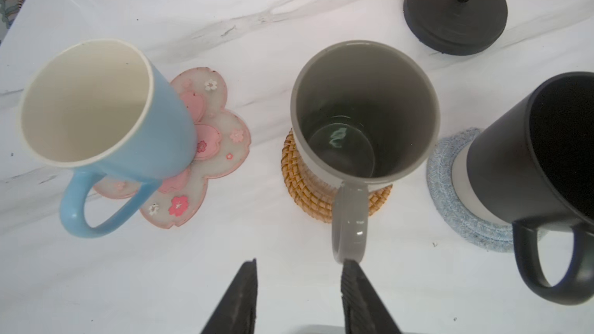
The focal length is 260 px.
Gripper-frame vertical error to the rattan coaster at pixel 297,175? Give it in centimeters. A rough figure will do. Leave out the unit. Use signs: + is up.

-6

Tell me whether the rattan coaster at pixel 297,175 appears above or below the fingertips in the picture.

Above

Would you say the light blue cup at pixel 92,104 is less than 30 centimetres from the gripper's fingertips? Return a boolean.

True

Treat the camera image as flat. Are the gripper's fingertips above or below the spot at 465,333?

Above

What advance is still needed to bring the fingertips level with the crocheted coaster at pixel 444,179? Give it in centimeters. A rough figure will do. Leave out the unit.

13

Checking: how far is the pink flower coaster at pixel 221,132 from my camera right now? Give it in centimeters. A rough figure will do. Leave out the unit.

27

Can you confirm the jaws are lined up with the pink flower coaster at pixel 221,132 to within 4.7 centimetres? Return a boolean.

False

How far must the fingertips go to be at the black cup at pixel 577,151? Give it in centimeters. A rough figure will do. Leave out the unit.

22

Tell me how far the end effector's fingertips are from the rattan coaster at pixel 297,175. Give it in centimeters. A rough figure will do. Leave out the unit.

15

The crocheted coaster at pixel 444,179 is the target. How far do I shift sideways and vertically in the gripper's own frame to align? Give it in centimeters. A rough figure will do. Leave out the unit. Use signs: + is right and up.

[14, -6]

